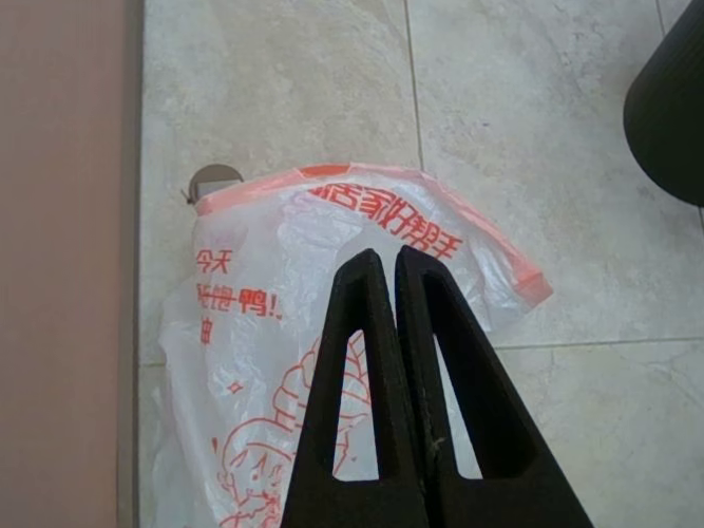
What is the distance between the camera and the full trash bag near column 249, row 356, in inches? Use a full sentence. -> The full trash bag near column 249, row 356 lies at roughly 18.8 inches from the camera.
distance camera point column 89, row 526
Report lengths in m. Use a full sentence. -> Seen from the camera, point column 89, row 526 lies at a depth of 0.494 metres.
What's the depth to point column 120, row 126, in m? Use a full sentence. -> The distance between the lens and point column 120, row 126 is 0.650 metres.
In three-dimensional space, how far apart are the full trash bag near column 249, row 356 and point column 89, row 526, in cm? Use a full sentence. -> The actual distance between the full trash bag near column 249, row 356 and point column 89, row 526 is close to 18.1 centimetres.
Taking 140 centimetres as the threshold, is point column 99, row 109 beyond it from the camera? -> no
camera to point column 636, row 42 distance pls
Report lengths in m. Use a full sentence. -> From the lens, point column 636, row 42 is about 0.838 metres away.
